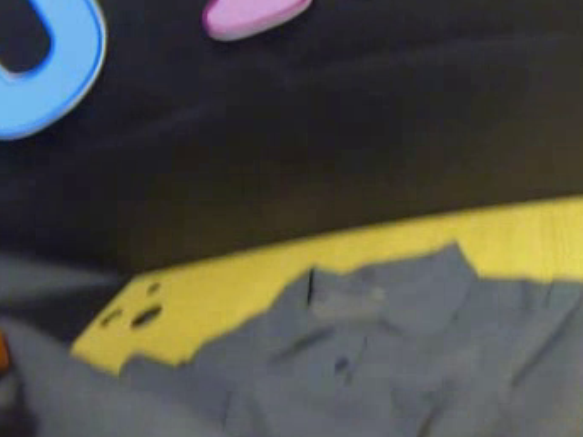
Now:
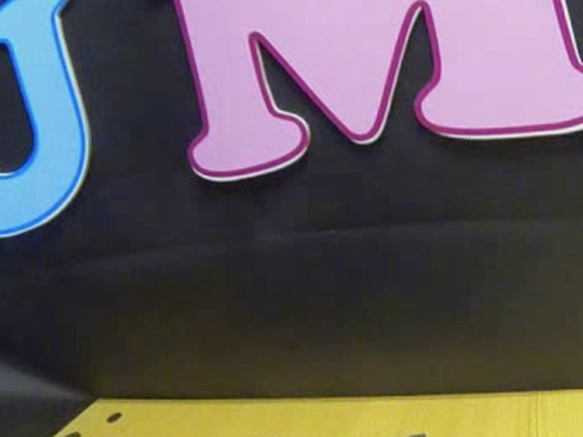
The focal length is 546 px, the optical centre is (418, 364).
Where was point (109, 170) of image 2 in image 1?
[125, 51]
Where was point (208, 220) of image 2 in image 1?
[226, 75]
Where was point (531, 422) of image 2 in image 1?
[555, 220]
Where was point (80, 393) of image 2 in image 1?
[116, 275]
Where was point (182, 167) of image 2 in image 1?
[197, 32]
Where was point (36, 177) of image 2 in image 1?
[56, 70]
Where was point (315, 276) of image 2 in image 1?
[335, 111]
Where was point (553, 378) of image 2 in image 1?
[571, 191]
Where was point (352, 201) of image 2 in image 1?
[363, 32]
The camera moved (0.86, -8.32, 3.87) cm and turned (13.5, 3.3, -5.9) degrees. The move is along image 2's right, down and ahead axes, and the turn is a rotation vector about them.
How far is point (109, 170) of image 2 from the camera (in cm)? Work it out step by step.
Same point in image 1: (125, 51)
Lens distortion: too large to triangulate
Depth ≈ 44.3 cm
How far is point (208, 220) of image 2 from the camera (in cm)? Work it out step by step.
Same point in image 1: (226, 75)
Lens distortion: too large to triangulate
Depth ≈ 48.1 cm
